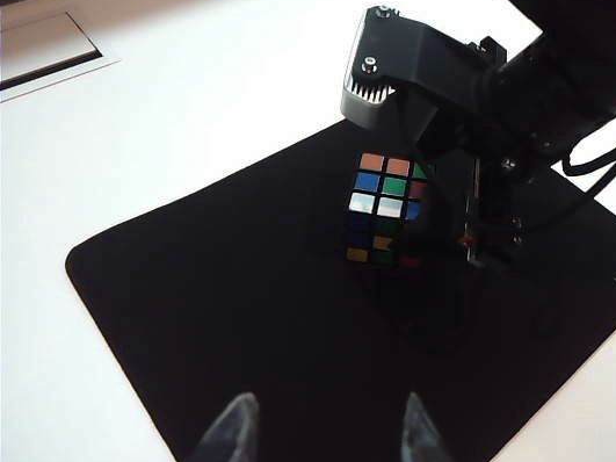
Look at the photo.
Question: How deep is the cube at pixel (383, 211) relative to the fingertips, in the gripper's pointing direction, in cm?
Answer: 24.1 centimetres.

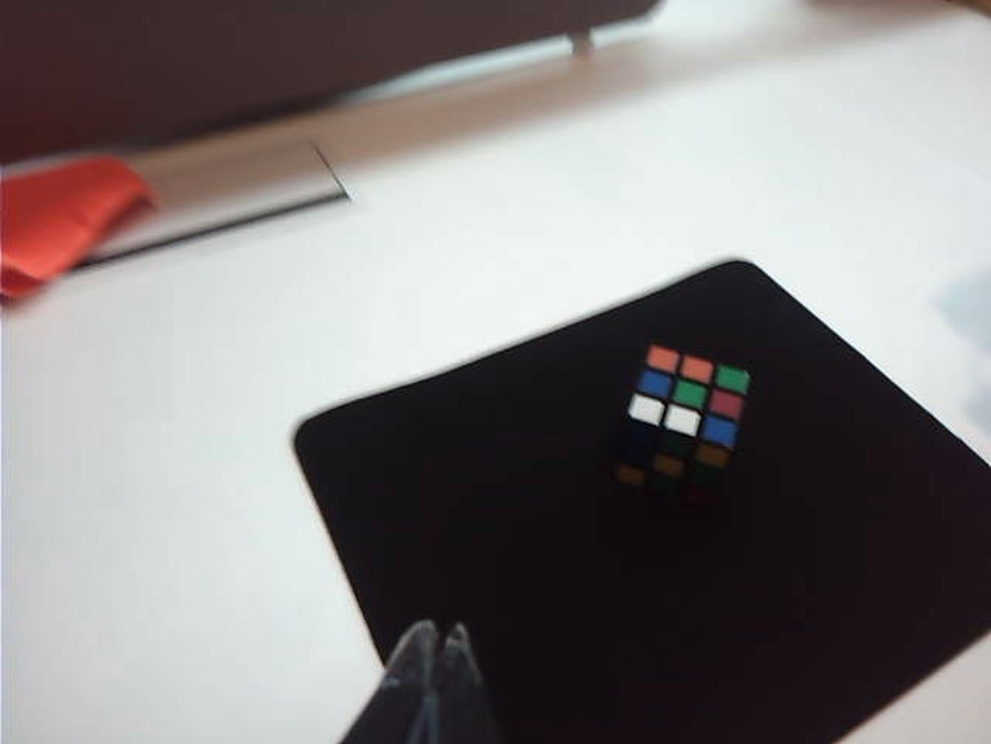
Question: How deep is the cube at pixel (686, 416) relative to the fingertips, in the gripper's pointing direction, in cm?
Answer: 25.0 centimetres.

